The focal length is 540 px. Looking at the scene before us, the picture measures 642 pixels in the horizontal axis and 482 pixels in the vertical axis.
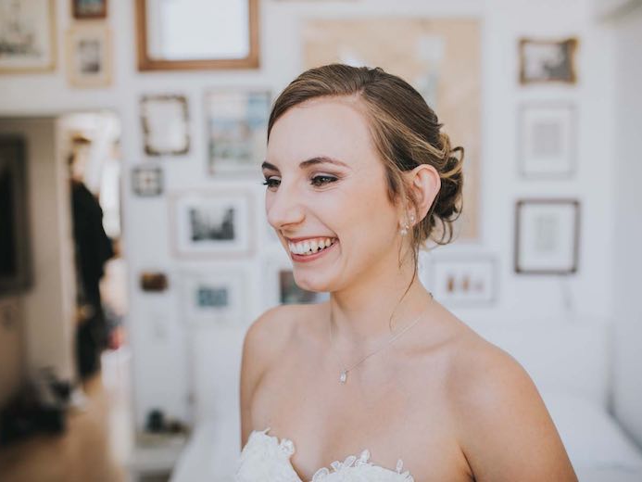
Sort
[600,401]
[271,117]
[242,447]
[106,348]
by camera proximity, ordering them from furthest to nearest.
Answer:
[106,348] > [600,401] > [242,447] > [271,117]

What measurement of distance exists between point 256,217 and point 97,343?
3.37m

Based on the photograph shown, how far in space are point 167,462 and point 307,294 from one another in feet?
3.68

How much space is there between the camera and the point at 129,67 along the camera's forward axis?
9.06 ft

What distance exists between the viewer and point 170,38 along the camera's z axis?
9.02ft

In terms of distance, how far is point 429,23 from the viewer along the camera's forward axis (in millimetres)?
2698

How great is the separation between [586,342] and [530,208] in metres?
0.73

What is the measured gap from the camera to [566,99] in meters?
2.71

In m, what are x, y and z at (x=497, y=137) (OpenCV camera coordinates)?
(0.91, -0.53, 2.74)

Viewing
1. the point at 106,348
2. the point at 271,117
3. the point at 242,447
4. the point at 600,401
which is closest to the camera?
the point at 271,117

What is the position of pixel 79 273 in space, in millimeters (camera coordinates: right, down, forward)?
(-2247, 306, 5018)

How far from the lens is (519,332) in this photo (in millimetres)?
2671

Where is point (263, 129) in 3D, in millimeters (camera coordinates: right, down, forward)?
(-295, -573, 2760)

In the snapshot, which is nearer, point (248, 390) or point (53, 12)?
point (248, 390)

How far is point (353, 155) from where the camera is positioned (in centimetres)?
102

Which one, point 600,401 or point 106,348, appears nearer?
point 600,401

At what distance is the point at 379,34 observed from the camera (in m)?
2.70

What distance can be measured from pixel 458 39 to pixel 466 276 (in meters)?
1.21

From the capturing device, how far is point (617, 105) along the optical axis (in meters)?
2.65

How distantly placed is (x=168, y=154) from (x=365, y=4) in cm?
126

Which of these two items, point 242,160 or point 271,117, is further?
point 242,160

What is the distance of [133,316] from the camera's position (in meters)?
2.87

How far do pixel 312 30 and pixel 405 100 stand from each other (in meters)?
1.79
